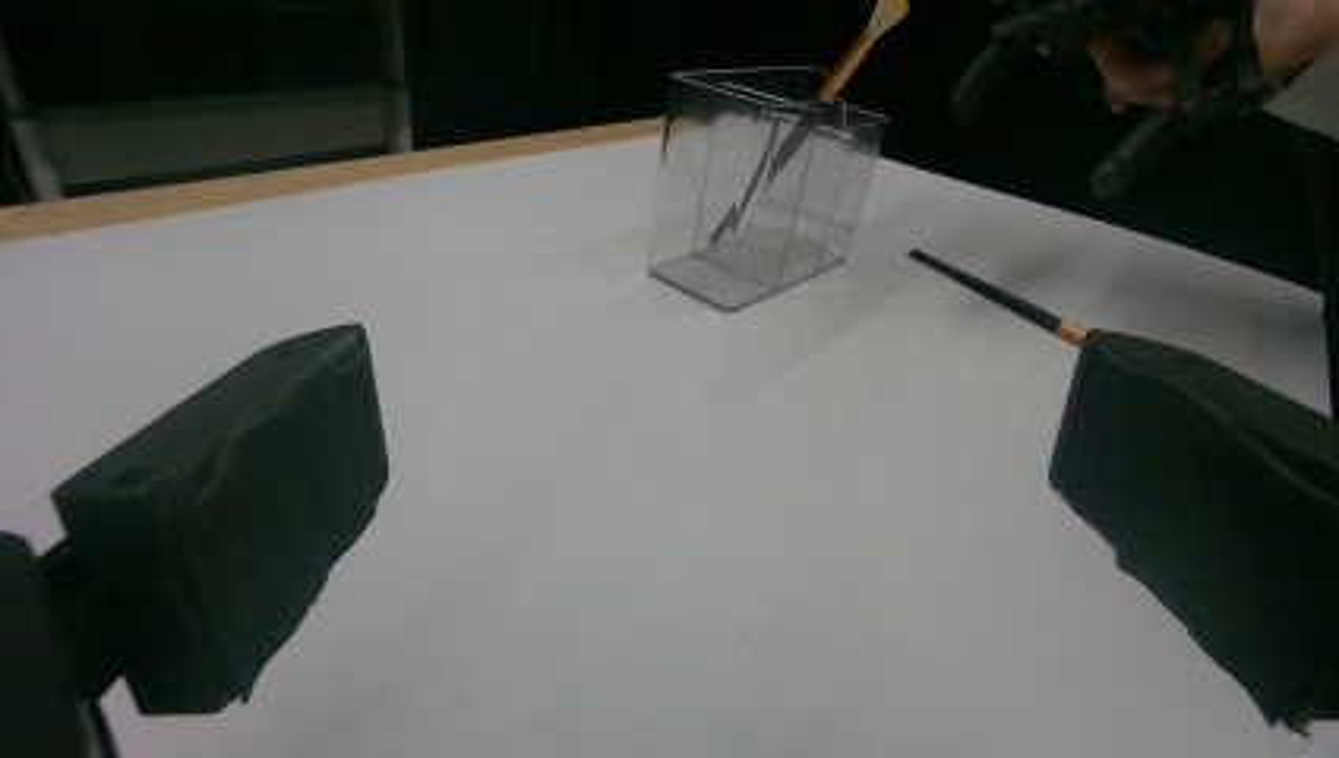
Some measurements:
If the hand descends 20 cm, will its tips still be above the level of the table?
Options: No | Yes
No
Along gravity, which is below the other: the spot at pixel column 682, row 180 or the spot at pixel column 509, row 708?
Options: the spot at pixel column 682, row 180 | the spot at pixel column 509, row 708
the spot at pixel column 509, row 708
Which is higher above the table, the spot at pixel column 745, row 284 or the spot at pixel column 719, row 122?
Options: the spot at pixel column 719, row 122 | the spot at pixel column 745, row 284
the spot at pixel column 719, row 122
